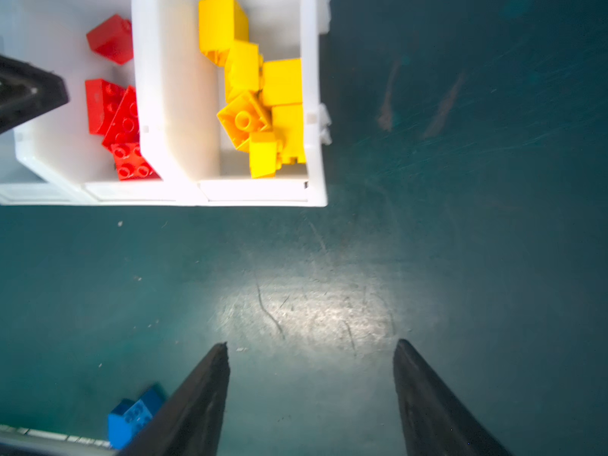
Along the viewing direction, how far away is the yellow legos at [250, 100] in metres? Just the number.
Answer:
0.200
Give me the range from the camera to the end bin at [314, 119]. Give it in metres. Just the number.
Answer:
0.158
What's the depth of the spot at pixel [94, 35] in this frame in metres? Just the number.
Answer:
0.233
